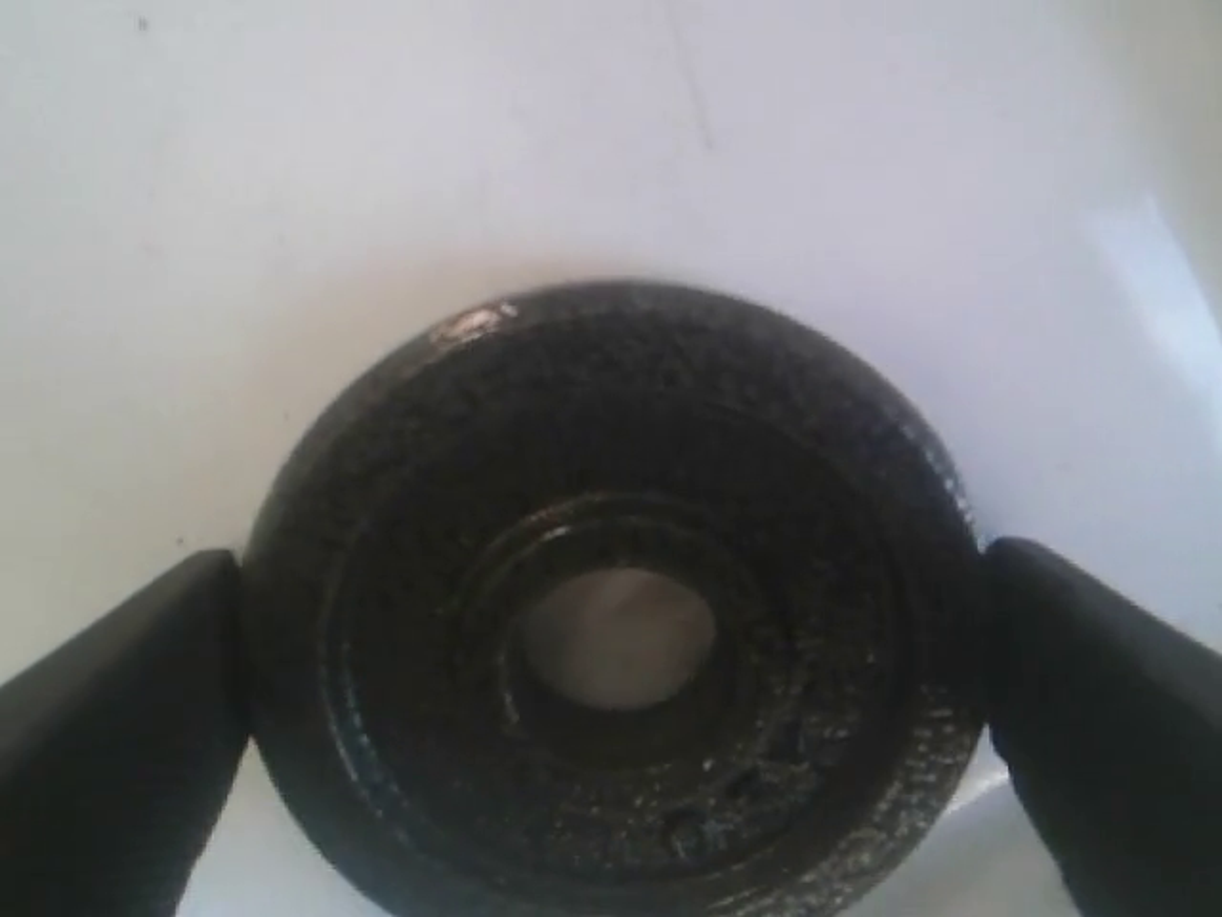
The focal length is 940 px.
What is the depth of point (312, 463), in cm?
9.5
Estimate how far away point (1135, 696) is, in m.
0.08
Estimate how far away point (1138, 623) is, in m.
0.09
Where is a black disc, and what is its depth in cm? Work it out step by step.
Pixel: (676, 434)
Opposite edges: (247, 599), (978, 599)
Apparent span = 978 - 247 = 731 px
True span: about 7.7 cm
Distance = focal length * true span / apparent span = 940 * 7.7 / 731 = 9.9 cm
